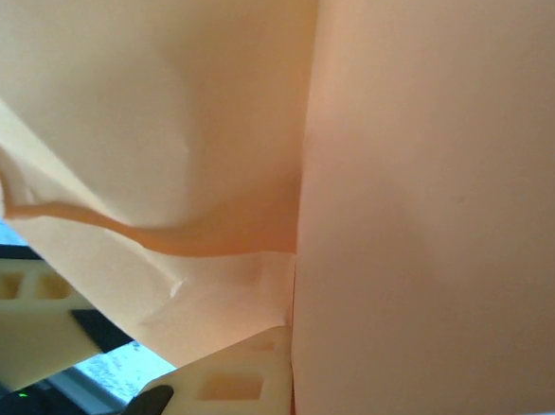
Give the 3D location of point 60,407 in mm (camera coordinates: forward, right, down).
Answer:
(368, -212, 196)

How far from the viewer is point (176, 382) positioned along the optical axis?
0.213 ft

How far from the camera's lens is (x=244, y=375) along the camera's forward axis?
2.71 inches

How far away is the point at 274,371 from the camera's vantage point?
0.220 ft

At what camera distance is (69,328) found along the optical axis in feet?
0.410

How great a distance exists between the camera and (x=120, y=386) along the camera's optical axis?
28.6 cm

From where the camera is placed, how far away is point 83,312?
0.124 metres

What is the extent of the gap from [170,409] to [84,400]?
0.346 meters

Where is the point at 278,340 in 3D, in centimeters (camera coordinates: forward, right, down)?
(8.0, 0.0, 2.9)

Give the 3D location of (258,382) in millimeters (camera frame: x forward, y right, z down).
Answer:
(65, -3, 31)

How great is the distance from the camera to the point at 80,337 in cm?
12.9

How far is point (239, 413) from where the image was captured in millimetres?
57

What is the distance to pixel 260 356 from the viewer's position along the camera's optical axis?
0.073 meters
